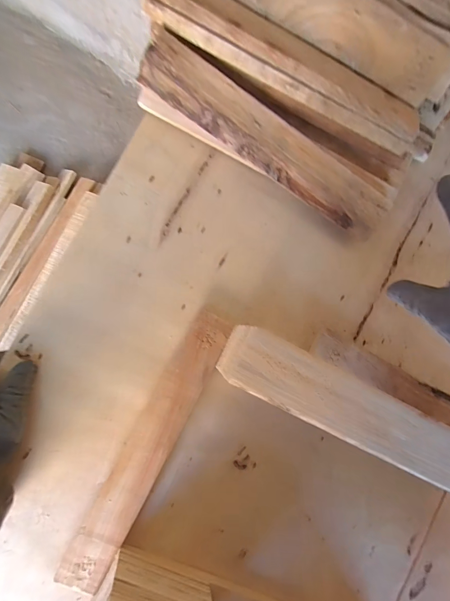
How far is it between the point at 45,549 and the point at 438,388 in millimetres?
554

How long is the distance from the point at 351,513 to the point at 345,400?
22.4 centimetres

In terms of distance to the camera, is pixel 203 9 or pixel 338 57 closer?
pixel 203 9

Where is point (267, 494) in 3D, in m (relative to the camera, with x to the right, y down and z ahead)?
(0.056, 0.260, 0.406)

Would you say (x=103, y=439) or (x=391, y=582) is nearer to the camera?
(x=103, y=439)

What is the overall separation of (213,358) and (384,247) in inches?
11.63

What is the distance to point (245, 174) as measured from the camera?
423mm

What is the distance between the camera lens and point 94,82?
99.9cm

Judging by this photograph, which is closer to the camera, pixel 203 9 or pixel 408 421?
pixel 408 421

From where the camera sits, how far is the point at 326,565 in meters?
0.400

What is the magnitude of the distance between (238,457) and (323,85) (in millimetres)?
463

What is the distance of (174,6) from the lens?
0.351 meters

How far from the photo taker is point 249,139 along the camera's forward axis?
0.388 m

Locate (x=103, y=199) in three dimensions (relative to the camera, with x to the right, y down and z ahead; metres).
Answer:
(-0.149, -0.124, 0.388)

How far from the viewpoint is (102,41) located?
90.4cm

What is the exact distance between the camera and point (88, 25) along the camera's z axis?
0.879m

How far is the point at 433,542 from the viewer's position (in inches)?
17.10

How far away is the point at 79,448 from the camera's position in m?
0.365

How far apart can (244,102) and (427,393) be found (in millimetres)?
456

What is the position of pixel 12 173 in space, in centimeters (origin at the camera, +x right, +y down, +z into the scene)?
(-61.3, -36.6, 91.3)

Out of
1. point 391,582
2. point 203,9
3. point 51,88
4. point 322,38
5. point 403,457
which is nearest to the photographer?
point 403,457

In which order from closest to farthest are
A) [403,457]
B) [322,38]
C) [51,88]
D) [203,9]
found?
[403,457] < [203,9] < [322,38] < [51,88]

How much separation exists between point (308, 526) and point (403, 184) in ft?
1.613
